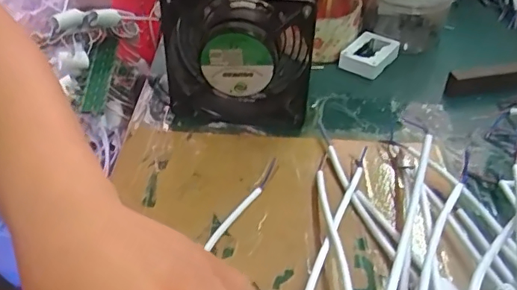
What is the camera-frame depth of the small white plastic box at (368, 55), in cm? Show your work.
Opposite edges: (345, 48), (391, 63)
Physical size parallel to the image plane ≈ 4.9 cm
Size in the image = √((391 − 345)² + (63 − 48)²) = 48 px
Focal length ≈ 510 px
Distance from the camera = focal length × physical size / size in the image = 510 × 4.9 / 48 = 52.1 cm
